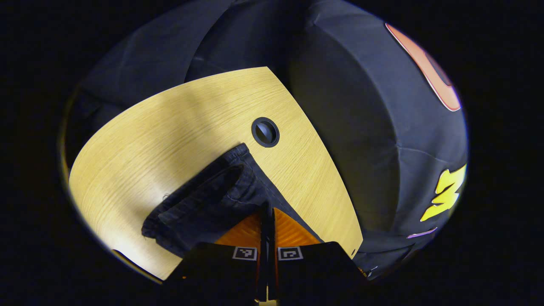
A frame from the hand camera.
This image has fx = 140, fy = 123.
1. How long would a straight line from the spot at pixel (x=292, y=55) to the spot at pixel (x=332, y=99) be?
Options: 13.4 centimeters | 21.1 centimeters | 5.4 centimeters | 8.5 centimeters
13.4 centimeters
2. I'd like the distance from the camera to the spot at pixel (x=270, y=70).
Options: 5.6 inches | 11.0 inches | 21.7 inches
11.0 inches
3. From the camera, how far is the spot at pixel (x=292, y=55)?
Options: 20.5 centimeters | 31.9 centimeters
20.5 centimeters
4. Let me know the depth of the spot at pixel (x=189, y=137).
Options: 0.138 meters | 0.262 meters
0.138 meters
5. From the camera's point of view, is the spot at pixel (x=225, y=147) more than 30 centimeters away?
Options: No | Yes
No
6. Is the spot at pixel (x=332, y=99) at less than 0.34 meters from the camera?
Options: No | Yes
Yes
